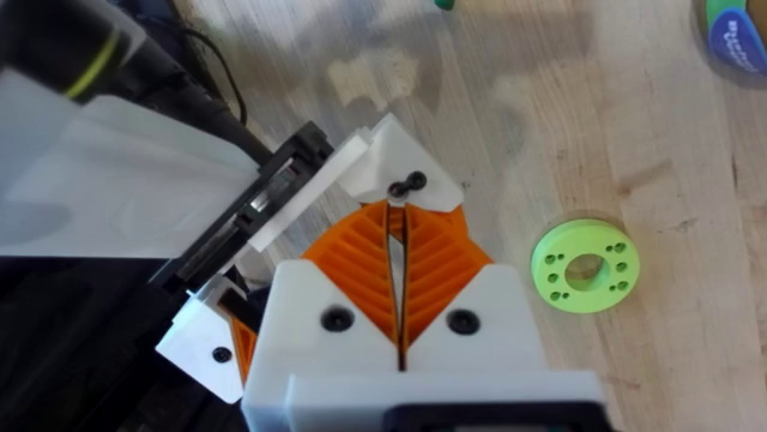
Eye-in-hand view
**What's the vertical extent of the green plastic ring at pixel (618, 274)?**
20 mm.

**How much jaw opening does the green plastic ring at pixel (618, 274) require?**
90 mm.

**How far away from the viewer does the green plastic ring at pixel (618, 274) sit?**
381 mm.

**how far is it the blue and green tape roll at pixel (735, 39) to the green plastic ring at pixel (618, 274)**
196 mm.

